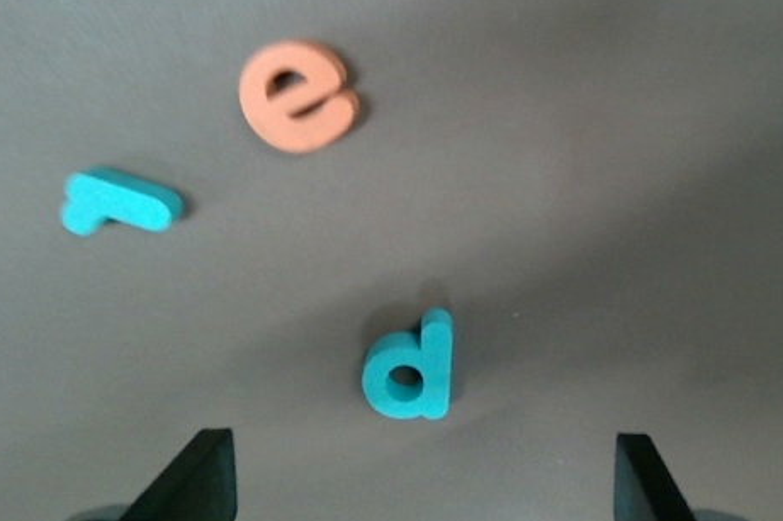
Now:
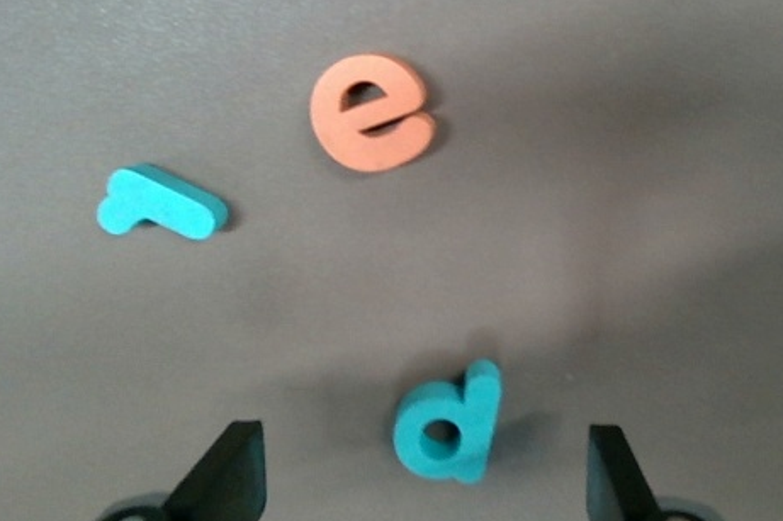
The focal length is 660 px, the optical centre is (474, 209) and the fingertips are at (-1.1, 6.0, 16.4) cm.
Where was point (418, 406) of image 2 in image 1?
[381, 356]
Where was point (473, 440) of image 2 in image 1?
[434, 381]
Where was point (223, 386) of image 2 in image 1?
[202, 357]
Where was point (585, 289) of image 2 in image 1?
[528, 230]
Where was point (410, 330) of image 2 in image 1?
[364, 288]
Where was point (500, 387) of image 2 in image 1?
[452, 331]
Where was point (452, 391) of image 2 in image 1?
[410, 340]
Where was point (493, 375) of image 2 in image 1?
[445, 321]
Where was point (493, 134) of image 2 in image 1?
[415, 101]
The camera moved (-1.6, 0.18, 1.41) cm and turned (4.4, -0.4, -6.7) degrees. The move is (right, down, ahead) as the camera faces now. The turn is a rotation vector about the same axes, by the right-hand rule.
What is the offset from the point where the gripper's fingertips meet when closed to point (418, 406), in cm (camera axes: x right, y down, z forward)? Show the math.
In image 1: (381, 356)
Lens distortion: small
Corrected for the turn = (381, 356) rotated by (-4.4, 0.4, 6.7) degrees = (364, 398)
Disparity in x = 364 − 418 = -54 px
Pixels from centre = 364 − 474 = -110 px
Depth = (focal length × move right − pixels from centre × move ahead) ÷ disparity = (660 × (-1.6) − (-110) × 1.41) ÷ (-54) = (-1056 − (-155.1)) ÷ (-54) = -900.9 ÷ (-54) = 16.7 cm
Right of the camera = (x − centre x) × depth ÷ focal length = (418 − 474) × 16.7 ÷ 660 = -1.4 cm
Down from the camera = (y − centre y) × depth ÷ focal length = (406 − 209) × 16.7 ÷ 660 = 5.0 cm
From the fingertips = (right, down, depth) − fingertips = (-1.4, 5.0, 16.7) − (-1.1, 6.0, 16.4) = (-0.3, -1.0, 0.3) cm
Between the fingers? maybe
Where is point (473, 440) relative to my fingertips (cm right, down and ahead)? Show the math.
In image 1: (434, 381)
Lens distortion: small
Corrected for the turn = (434, 381) rotated by (-4.4, 0.4, 6.7) degrees = (414, 430)
Disparity in x = 414 − 473 = -59 px
Pixels from centre = 414 − 474 = -60 px
Depth = (focal length × move right − pixels from centre × move ahead) ÷ disparity = (660 × (-1.6) − (-60) × 1.41) ÷ (-59) = (-1056 − (-84.6)) ÷ (-59) = -971.4 ÷ (-59) = 16.5 cm
Right of the camera = (x − centre x) × depth ÷ focal length = (473 − 474) × 16.5 ÷ 660 = 0.0 cm
Down from the camera = (y − centre y) × depth ÷ focal length = (440 − 209) × 16.5 ÷ 660 = 5.8 cm
From the fingertips = (right, down, depth) − fingertips = (0.0, 5.8, 16.5) − (-1.1, 6.0, 16.4) = (1.1, -0.2, 0.1) cm
Between the fingers? yes
